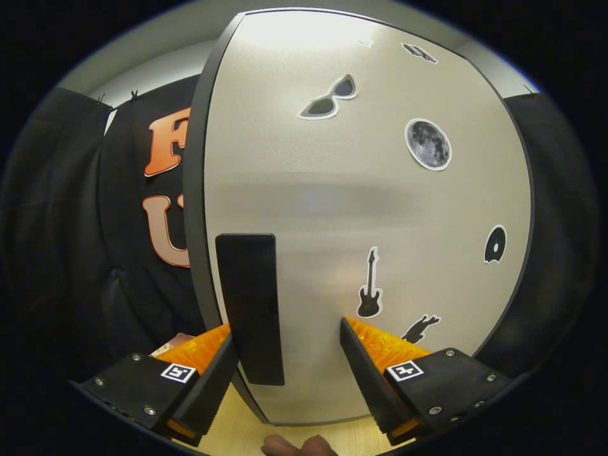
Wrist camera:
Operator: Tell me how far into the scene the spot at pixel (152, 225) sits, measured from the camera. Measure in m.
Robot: Around 0.708 metres
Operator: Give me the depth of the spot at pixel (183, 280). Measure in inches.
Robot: Around 30.0 inches
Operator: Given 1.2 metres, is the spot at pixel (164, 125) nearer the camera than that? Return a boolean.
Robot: True
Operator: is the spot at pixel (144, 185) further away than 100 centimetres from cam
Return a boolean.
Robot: False
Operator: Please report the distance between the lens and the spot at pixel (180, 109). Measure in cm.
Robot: Around 66.1 centimetres
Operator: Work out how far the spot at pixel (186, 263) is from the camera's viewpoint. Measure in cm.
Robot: Around 73.8 centimetres
